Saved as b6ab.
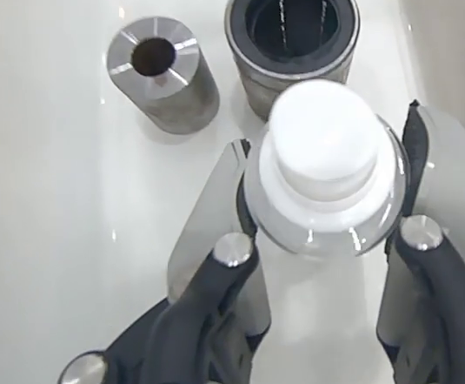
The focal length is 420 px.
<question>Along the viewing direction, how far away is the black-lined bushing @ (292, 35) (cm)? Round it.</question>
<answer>approx. 19 centimeters</answer>
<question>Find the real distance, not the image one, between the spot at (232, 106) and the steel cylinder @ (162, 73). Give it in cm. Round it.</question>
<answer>approx. 5 centimeters</answer>
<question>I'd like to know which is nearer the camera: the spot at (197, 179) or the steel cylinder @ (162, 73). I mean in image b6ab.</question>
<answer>the steel cylinder @ (162, 73)</answer>
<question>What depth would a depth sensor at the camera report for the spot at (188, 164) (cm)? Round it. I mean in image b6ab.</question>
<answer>approx. 22 centimeters</answer>
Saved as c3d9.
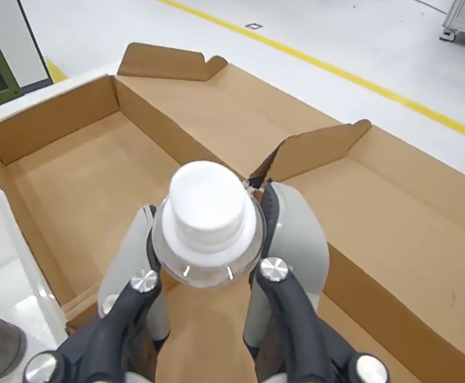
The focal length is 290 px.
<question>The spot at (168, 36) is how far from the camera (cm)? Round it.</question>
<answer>approx. 232 centimeters</answer>
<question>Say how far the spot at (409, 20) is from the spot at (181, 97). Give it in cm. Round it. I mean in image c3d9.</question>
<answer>approx. 332 centimeters</answer>
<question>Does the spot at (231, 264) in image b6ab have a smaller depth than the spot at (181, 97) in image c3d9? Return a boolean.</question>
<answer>true</answer>
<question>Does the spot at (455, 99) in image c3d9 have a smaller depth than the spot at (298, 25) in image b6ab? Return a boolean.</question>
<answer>false</answer>
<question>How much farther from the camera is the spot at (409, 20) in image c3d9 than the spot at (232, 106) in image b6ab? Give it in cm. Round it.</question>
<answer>260 centimeters</answer>
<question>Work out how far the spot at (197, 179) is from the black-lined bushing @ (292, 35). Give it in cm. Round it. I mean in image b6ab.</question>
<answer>approx. 9 centimeters</answer>
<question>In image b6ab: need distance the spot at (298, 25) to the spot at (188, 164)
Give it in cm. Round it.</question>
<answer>approx. 9 centimeters</answer>
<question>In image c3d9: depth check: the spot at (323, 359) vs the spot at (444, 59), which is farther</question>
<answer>the spot at (444, 59)</answer>
